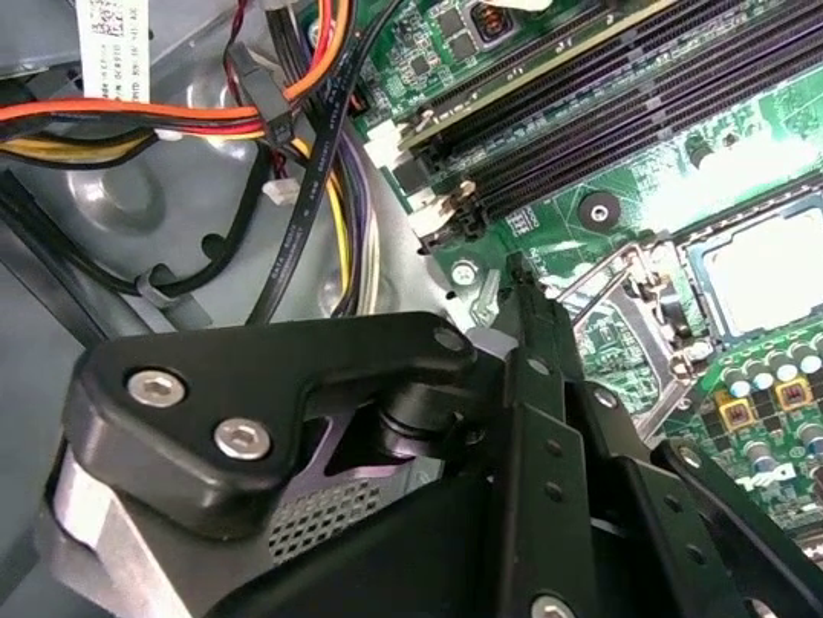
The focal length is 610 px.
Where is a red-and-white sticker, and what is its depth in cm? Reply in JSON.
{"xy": [113, 26], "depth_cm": 12.1}
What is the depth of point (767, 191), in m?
0.168
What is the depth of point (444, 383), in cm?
10.8
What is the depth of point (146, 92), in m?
0.124
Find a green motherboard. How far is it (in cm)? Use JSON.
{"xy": [780, 149], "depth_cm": 16.2}
